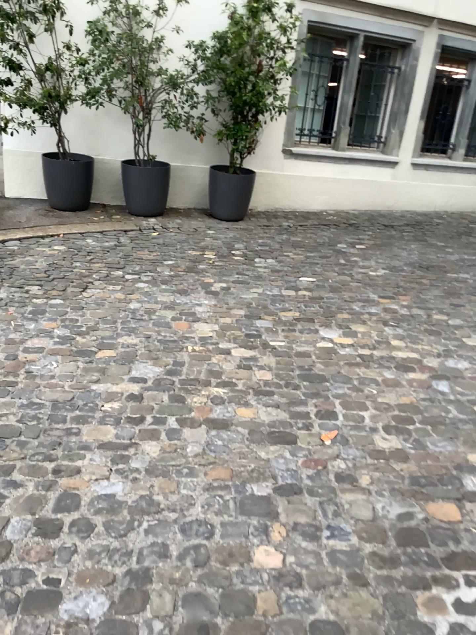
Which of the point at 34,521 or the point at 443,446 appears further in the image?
the point at 443,446

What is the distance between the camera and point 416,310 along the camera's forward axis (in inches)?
145

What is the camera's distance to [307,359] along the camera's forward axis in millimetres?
2852

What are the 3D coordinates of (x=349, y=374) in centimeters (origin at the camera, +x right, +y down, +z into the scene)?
(59, 33, 273)

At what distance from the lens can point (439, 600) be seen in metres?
1.49

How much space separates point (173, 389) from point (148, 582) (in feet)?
3.49

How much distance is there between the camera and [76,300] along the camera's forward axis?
3.40m

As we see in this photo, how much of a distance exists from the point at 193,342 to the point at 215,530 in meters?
1.38

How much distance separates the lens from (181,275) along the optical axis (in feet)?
13.1

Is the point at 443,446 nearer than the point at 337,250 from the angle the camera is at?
Yes

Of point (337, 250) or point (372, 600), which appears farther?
point (337, 250)

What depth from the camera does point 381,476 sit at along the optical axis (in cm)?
198

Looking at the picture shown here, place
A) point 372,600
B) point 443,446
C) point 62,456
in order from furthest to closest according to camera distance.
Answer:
point 443,446
point 62,456
point 372,600

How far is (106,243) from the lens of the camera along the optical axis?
4719 mm

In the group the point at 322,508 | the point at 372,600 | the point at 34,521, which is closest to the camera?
the point at 372,600

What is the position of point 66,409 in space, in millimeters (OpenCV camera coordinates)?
(-733, 425, 2254)

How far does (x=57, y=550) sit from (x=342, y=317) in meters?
2.34

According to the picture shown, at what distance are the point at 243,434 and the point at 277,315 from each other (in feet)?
4.36

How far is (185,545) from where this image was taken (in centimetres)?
161

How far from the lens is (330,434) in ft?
7.27

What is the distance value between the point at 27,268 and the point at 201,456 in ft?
8.43

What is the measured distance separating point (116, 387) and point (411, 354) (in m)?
1.66

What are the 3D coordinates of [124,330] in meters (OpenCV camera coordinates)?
(-0.66, 0.11, 3.03)
